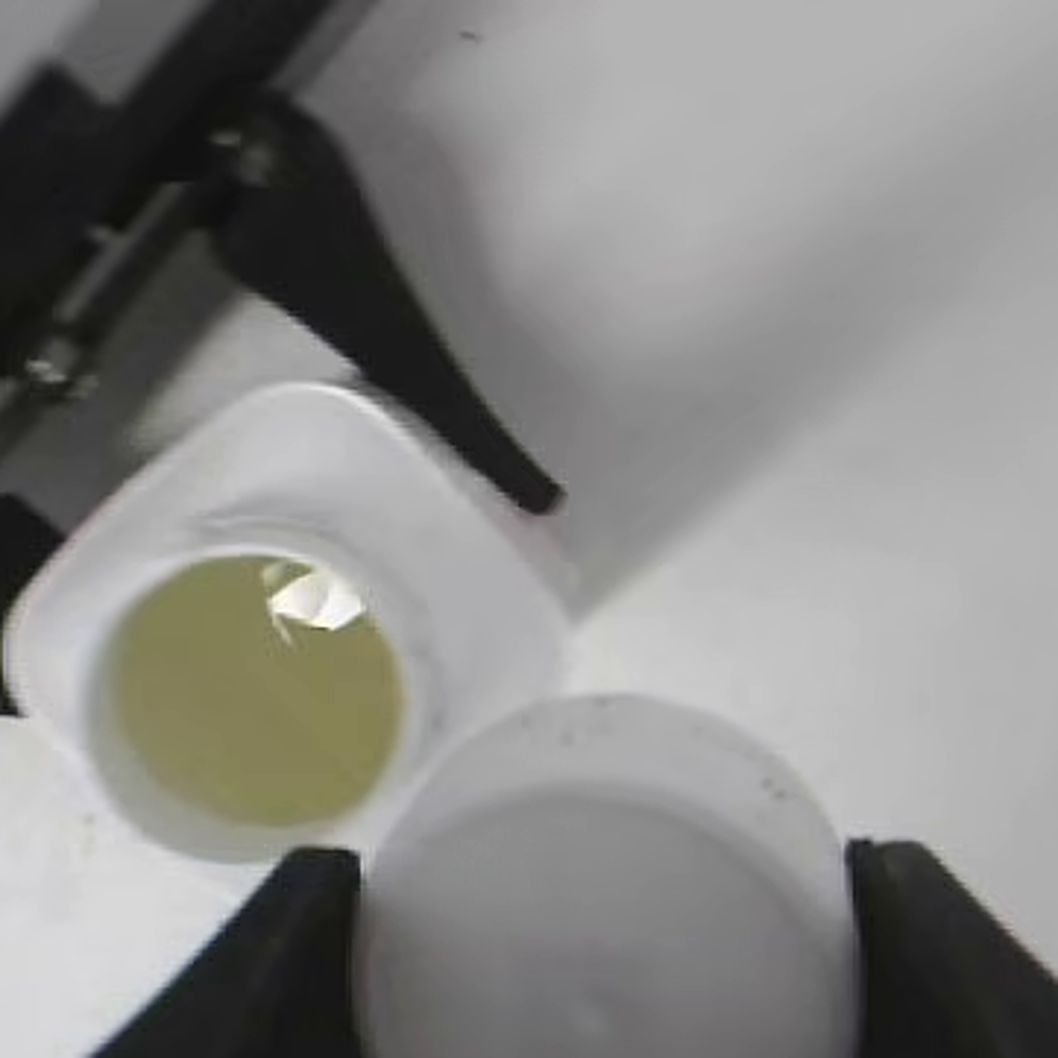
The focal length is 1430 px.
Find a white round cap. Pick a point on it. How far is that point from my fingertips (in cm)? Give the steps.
Where the fingertips would meet: pixel (608, 951), depth ~ 12.1 cm
White round cap: pixel (605, 953), depth ~ 10.2 cm
Ahead = object depth - fingertip depth = 10.2 - 12.1 = -1.9 cm
Right of the fingertips ~ 0.0 cm
Down from the fingertips ~ -0.4 cm
Total distance = sqrt(ahead**2 + right**2 + down**2) = sqrt((-1.9)**2 + 0.0**2 + (-0.4)**2) = 1.9 cm
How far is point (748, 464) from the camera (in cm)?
26.9
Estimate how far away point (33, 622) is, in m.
0.17
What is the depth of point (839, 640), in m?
0.28
